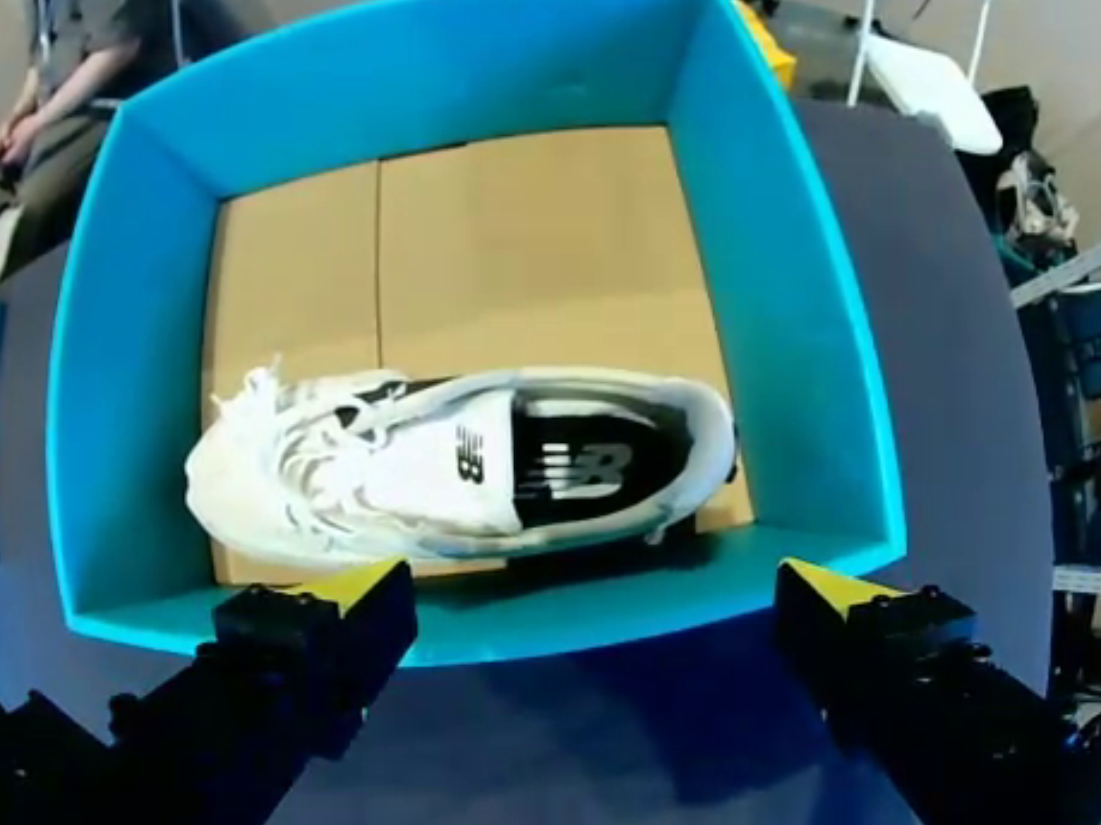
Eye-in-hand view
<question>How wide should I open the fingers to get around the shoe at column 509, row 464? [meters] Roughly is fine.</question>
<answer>I'd say 0.07 m.</answer>
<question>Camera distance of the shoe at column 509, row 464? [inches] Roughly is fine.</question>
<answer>Estimated at 7 in.</answer>
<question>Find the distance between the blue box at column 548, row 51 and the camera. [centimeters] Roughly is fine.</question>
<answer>Maybe 25 cm.</answer>
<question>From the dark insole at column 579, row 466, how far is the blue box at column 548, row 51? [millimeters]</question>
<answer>Roughly 237 mm in a straight line.</answer>
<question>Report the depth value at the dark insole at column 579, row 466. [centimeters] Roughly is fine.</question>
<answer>Depth: 24 cm.</answer>
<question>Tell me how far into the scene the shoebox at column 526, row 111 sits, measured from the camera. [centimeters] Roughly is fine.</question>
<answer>I'd say 30 cm.</answer>
